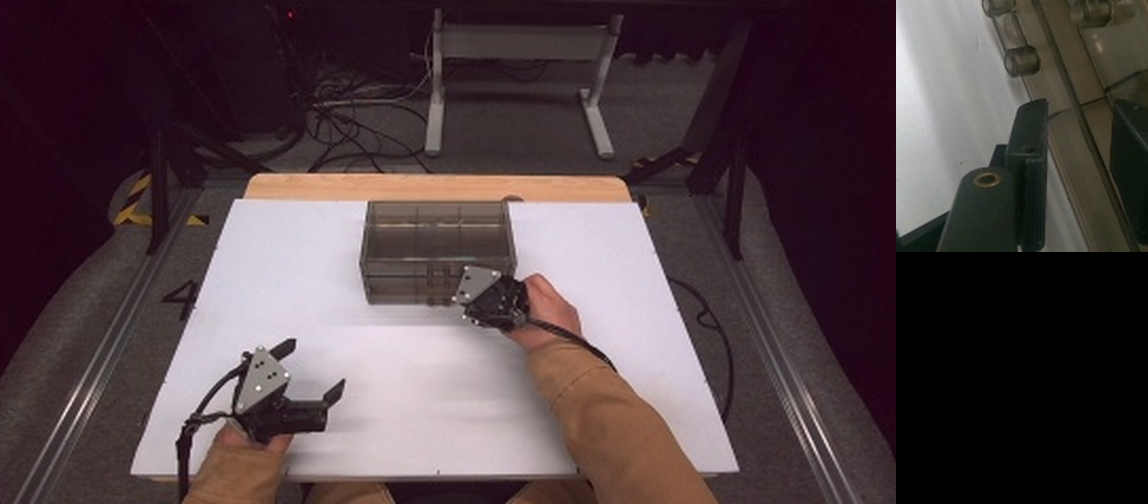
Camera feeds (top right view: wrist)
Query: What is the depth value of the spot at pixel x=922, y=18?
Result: 13.1 centimetres from the camera.
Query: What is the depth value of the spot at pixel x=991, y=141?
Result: 13.1 centimetres from the camera.
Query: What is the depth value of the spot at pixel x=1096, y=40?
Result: 10.5 centimetres from the camera.
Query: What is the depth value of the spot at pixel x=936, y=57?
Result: 13.0 centimetres from the camera.
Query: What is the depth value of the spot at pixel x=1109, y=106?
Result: 9.8 centimetres from the camera.
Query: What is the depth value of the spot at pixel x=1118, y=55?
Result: 9.9 centimetres from the camera.
